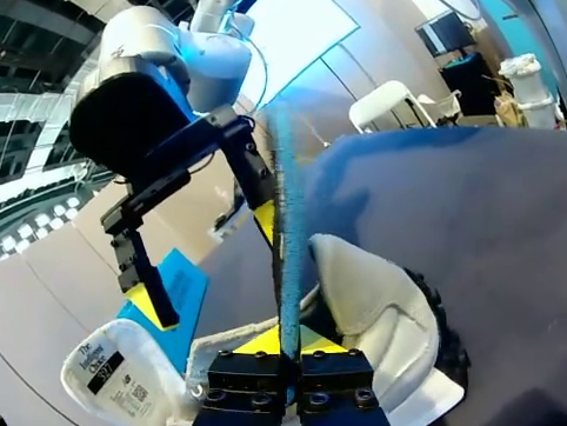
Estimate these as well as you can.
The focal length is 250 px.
the spot at pixel column 122, row 62 camera distance:
10 centimetres.
true distance the spot at pixel column 435, row 253 to the spot at pixel column 122, row 62:
28 centimetres.
which nearer the spot at pixel column 262, row 33 vs the spot at pixel column 357, row 178:
The spot at pixel column 357, row 178.
distance camera to the spot at pixel column 435, row 253:
20 centimetres.
camera-to-spot at pixel column 453, row 284 distance:
16 centimetres.
closer to viewer the spot at pixel column 414, row 373 vs the spot at pixel column 489, row 251:
The spot at pixel column 414, row 373.
